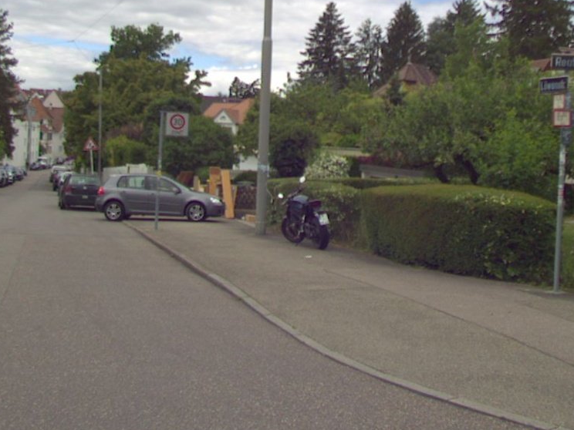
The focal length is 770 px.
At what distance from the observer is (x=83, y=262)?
1214 cm

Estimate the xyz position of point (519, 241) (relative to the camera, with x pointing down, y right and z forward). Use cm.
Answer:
(34, 319, 1074)

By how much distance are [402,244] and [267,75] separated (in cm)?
691

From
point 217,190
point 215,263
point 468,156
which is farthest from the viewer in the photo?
point 217,190

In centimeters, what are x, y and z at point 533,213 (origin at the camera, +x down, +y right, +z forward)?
(-3, 326, 1034)

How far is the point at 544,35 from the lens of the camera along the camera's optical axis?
253 ft

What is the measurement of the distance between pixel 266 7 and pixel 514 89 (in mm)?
5971

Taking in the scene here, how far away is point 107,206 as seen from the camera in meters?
24.1

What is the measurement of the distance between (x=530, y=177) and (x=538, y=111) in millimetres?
2431

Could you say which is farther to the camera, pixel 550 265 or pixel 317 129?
pixel 317 129

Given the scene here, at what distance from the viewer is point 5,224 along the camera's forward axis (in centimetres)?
1995

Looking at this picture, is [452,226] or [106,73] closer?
[452,226]

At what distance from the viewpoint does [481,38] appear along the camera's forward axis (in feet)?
242

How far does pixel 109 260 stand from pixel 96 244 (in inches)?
115

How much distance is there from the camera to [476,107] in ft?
54.1

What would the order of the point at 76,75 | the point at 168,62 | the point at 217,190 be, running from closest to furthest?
the point at 217,190 < the point at 76,75 < the point at 168,62

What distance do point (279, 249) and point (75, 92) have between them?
54.6 meters

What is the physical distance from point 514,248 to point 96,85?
203 feet

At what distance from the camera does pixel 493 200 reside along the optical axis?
10736mm

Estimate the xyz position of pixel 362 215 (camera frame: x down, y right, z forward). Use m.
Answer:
(-0.01, 1.42, 14.55)

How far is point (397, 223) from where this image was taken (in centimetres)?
1277

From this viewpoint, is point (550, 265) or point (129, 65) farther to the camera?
point (129, 65)

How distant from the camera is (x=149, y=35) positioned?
239 ft
